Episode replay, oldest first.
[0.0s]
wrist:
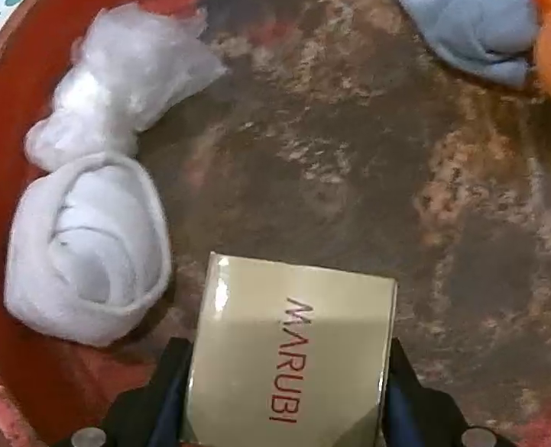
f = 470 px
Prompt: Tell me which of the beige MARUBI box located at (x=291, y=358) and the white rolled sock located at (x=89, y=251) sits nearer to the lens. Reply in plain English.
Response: The beige MARUBI box is in front.

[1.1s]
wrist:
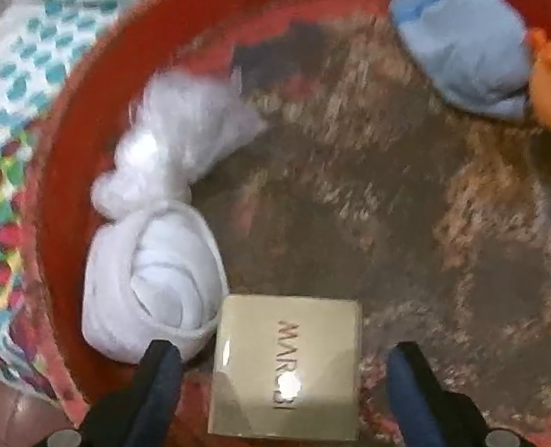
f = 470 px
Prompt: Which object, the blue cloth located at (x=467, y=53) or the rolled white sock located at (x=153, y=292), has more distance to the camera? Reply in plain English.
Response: The blue cloth.

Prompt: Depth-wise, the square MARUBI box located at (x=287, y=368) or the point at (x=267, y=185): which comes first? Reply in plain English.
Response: The square MARUBI box located at (x=287, y=368), it seems.

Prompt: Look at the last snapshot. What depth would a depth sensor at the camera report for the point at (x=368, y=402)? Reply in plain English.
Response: 168 millimetres or so.

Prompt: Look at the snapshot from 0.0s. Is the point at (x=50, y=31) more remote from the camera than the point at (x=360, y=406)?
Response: yep

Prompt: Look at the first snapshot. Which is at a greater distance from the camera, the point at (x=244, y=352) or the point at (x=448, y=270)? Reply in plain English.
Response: My answer is the point at (x=448, y=270).

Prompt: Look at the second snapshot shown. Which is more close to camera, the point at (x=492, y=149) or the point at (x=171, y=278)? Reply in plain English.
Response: The point at (x=171, y=278) is closest.

